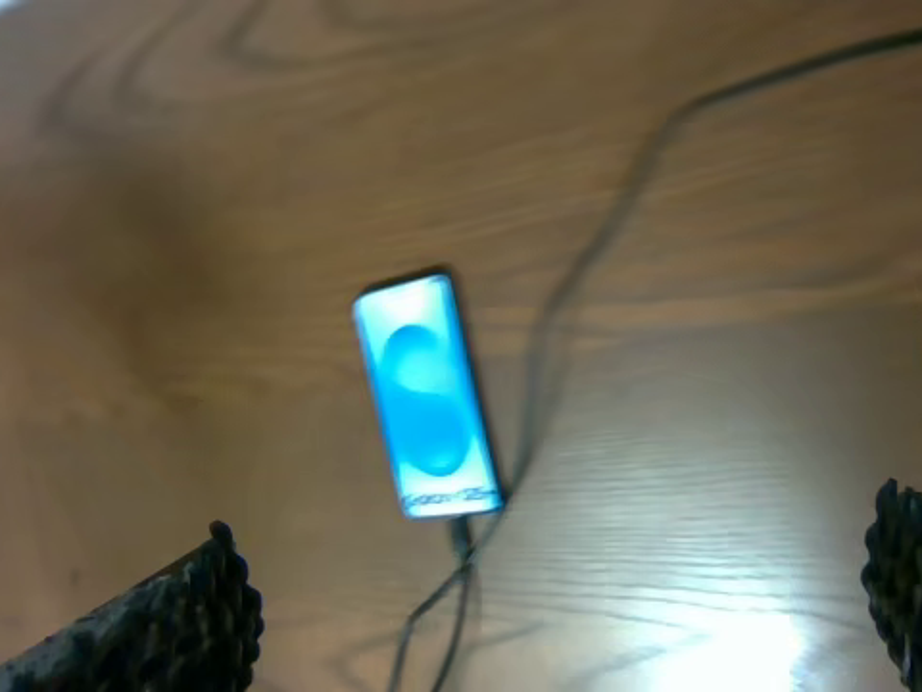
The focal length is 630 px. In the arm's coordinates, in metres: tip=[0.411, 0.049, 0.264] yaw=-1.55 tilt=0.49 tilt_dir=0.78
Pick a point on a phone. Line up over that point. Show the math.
Phone: at (410, 325)
Spot straight below the gripper: (708, 370)
Offset right in the picture ~ -0.190 m
Offset up in the picture ~ 0.021 m
Picture right, in the arm's axes = (cos(yaw), sin(yaw)) = (cos(-1.55), sin(-1.55)) = (0.021, -1.000)
Picture up, in the arm's axes = (-sin(yaw), cos(yaw)) = (1.000, 0.021)
Move = offset right * picture right + offset up * picture up = -0.190 * (0.021, -1.000) + 0.021 * (1.000, 0.021) = (0.017, 0.190) m
Goal = tip + move = (0.411, 0.049) + (0.017, 0.190) = (0.428, 0.239) m
Distance to move = sqrt(0.017**2 + 0.190**2) = 0.191 m
Already lined up (within 0.02 m)? 0.191 >= 0.02, so no
